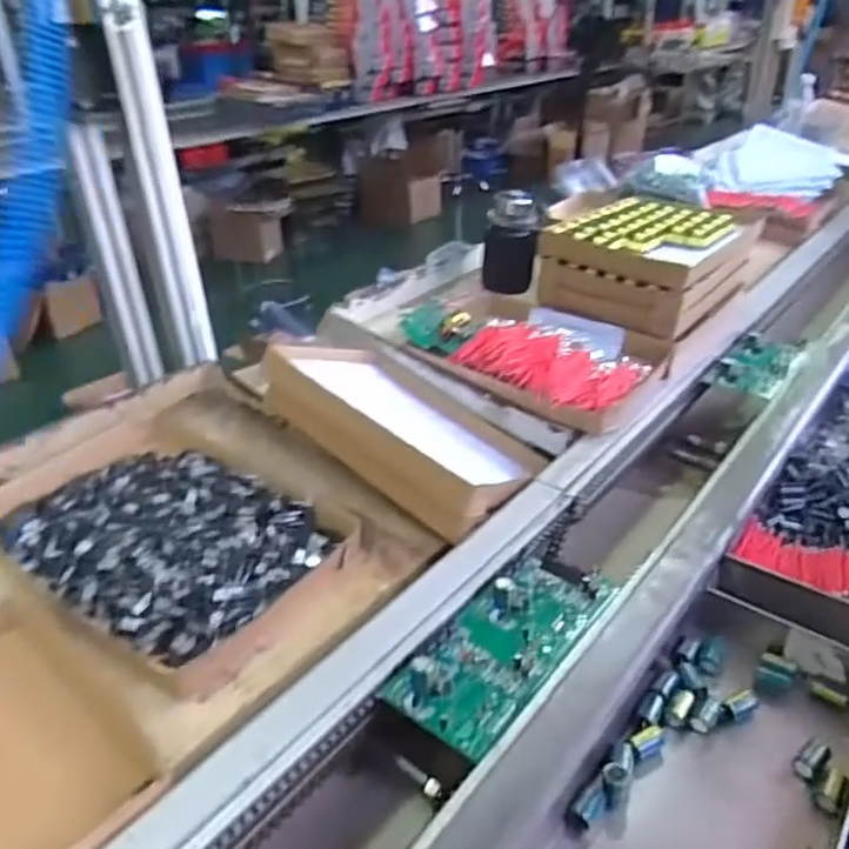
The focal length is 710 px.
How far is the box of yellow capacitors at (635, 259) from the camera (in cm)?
112.3
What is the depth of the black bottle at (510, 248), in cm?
126.2
